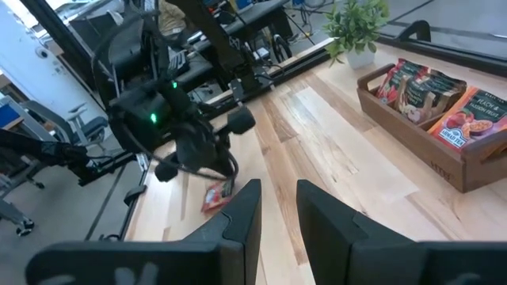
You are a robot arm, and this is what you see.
What advance is still needed to bring the fingertips level with the red packet near (219, 192)?
Answer:
~0.330 m
gripper has to go left to reach the wooden tray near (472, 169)?
Answer:
no
In the eye-in-hand camera, how far vertically is the red packet near (219, 192) from the gripper's approach line?
Answer:
0.203 m down
how far is the wooden tray in front of gripper along the direction its pointing
Answer:
~0.152 m
L/R offset to the red packet near (219, 192) from the tips?
Answer:
0.079 m left
